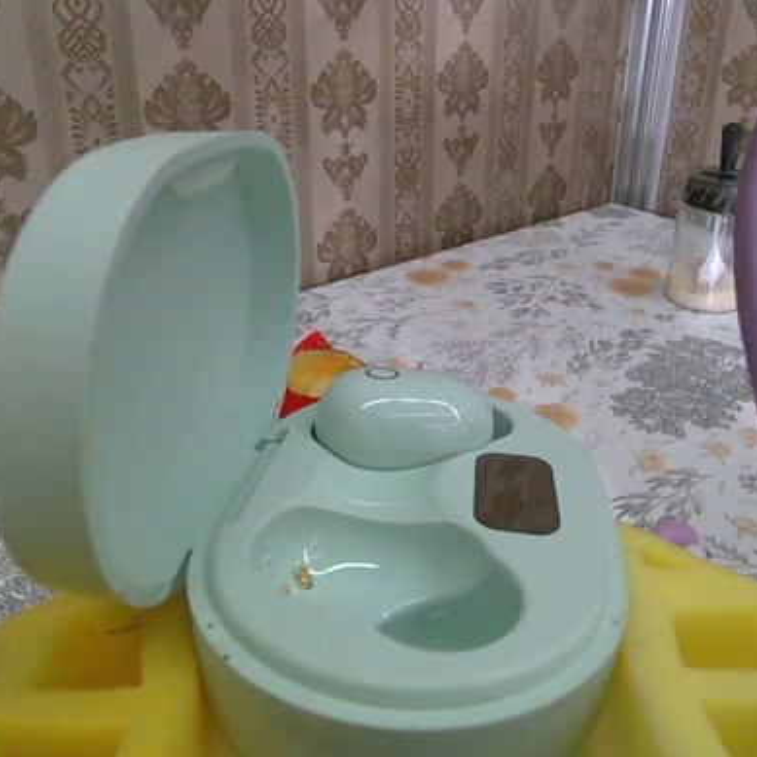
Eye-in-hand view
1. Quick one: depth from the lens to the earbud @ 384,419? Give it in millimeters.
85
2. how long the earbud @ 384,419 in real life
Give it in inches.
0.8
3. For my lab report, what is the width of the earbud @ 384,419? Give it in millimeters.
12
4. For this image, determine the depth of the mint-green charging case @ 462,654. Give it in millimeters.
55
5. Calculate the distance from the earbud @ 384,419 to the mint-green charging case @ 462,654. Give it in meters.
0.033
